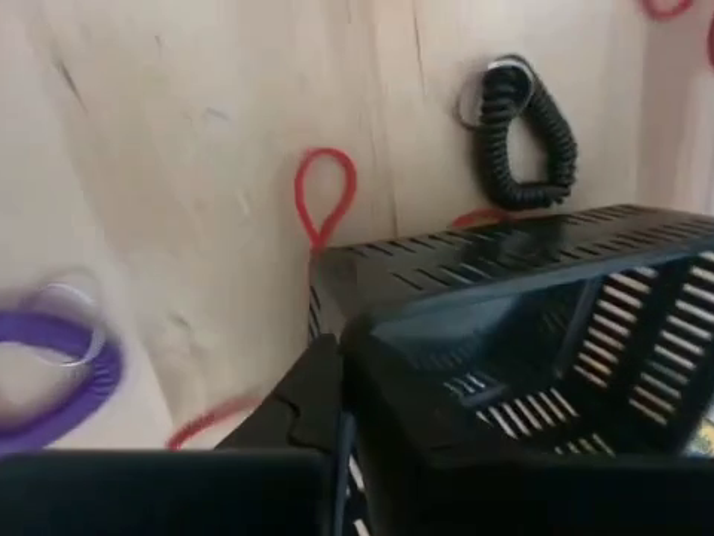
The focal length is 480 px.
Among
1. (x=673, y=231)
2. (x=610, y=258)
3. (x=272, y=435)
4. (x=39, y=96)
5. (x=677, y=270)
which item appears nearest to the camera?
(x=272, y=435)

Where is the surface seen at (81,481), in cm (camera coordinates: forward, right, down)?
(3.1, -1.9, 1.5)

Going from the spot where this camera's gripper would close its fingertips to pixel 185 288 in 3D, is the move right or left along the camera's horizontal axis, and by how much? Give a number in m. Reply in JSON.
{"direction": "left", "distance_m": 0.052}

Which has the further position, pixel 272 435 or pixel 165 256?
pixel 165 256

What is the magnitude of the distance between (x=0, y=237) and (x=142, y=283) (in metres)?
0.039

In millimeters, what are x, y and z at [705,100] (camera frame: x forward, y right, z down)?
(217, 145, -70)

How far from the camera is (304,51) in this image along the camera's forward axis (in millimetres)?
138

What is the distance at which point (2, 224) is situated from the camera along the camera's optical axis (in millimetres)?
117

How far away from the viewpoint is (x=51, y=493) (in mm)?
31

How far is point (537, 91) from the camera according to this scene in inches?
6.73

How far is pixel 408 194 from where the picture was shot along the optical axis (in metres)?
0.169

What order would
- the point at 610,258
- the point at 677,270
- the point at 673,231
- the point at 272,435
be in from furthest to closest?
the point at 677,270
the point at 673,231
the point at 610,258
the point at 272,435

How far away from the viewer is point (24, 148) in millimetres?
114

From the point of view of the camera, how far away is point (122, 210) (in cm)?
13.0

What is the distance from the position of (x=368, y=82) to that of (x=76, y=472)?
5.49 inches

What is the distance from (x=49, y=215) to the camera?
4.80 inches

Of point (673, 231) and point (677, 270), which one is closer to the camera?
point (673, 231)

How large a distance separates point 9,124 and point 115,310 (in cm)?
5.7

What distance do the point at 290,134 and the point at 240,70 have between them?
2.3cm

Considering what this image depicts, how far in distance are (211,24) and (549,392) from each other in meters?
0.193

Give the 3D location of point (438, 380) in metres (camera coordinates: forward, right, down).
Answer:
(0.202, 0.033, 0.046)

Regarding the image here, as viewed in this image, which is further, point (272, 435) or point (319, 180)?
point (319, 180)

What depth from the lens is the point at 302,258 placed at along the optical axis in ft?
0.523

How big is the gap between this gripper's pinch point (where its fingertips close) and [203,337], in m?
0.066

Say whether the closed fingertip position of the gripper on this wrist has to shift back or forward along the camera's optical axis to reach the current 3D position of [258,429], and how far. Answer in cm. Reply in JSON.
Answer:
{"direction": "back", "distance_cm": 4.7}

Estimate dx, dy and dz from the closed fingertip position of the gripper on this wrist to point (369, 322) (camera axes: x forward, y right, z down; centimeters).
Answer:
(-0.6, 0.4, -0.8)
